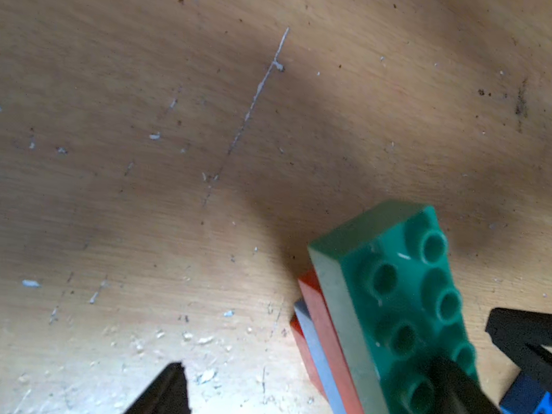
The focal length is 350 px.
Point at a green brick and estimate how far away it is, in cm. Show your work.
Pixel: (392, 296)
Edge pixels: (345, 357), (462, 317)
Apparent span = √((462 - 345)² + (357 - 317)²) = 124 px
True span ≈ 3.2 cm
Depth = focal length × true span / apparent span = 350 × 3.2 / 124 = 9.0 cm
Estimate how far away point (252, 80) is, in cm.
15.2
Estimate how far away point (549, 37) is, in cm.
23.8
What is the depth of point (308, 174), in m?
0.164
